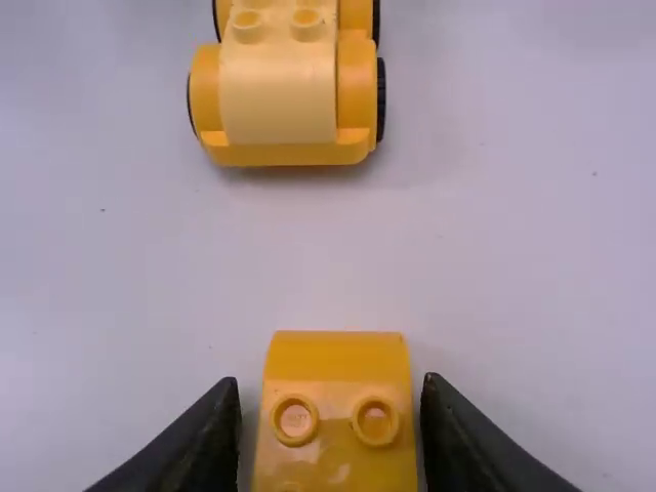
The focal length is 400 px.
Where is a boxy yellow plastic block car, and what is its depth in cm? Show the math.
Pixel: (288, 92)
Opposite edges: (188, 83), (384, 83)
Size in pixels = 384 − 188 = 196 px
Real size ≈ 5.9 cm
Distance = focal length × real size ÷ size in pixels = 400 × 5.9 ÷ 196 = 12.0 cm
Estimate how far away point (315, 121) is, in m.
0.11
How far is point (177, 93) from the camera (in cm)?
16.0
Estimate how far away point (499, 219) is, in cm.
12.5
